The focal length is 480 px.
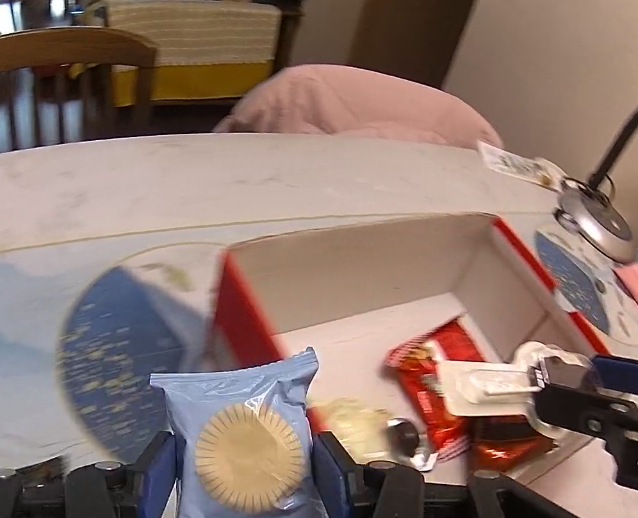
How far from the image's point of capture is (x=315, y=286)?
1.256 ft

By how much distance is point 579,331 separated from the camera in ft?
1.23

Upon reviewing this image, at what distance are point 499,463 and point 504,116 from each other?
1024mm

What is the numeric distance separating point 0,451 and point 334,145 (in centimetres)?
57.5

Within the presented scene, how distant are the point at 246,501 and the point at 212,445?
0.02 meters

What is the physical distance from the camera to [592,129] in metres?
0.92

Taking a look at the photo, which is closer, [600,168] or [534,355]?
[534,355]

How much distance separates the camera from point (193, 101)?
1937 mm

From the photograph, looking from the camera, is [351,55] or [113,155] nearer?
[113,155]

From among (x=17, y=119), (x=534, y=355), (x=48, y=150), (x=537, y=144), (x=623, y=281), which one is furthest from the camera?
(x=17, y=119)

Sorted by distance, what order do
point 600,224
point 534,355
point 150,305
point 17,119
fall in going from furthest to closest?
point 17,119 > point 600,224 > point 150,305 > point 534,355

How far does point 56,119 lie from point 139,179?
1.80m

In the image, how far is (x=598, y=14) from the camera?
83.8 cm

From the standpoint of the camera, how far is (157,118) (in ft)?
6.38

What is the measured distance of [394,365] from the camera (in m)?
0.39

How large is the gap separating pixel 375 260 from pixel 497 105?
961 millimetres

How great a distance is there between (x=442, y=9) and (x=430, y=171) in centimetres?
201.1

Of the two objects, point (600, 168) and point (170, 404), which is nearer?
point (170, 404)

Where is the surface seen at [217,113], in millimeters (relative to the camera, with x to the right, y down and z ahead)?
(-432, -659, 2054)

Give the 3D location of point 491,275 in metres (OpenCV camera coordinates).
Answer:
(0.173, 0.012, 0.460)

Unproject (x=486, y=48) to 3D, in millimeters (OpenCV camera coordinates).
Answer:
(462, -573, 1153)

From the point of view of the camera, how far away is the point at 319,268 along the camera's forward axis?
370mm

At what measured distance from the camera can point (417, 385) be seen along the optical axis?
0.38 meters
